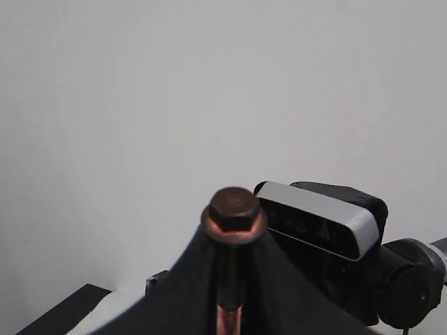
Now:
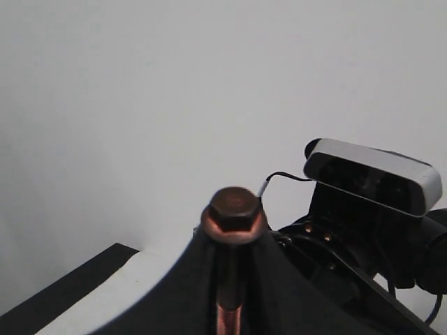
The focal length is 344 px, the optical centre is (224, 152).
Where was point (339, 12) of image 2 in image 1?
[300, 47]
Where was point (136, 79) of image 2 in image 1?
[105, 113]
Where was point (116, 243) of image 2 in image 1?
[87, 284]
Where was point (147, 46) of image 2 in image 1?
[115, 81]
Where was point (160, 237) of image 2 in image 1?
[134, 275]
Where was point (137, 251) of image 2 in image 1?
[109, 291]
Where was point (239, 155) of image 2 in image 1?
[212, 187]
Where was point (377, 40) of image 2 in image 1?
[337, 72]
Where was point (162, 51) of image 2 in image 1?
[131, 86]
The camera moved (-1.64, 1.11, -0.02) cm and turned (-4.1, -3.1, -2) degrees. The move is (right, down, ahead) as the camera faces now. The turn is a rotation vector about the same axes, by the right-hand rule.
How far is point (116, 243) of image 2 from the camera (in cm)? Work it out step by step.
In image 1: (87, 284)
Lens distortion: small
Without the rotation = (87, 284) rotated by (4.1, 3.1, 2) degrees = (107, 250)
Shift in x = 107 - 116 = -9 px, too small to triangulate
Depth ≈ 71.8 cm
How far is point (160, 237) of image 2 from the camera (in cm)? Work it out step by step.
In image 1: (134, 275)
Lens distortion: small
Without the rotation = (134, 275) rotated by (4.1, 3.1, 2) degrees = (152, 244)
Shift in x = 152 - 160 = -8 px, too small to triangulate
Depth ≈ 68.5 cm
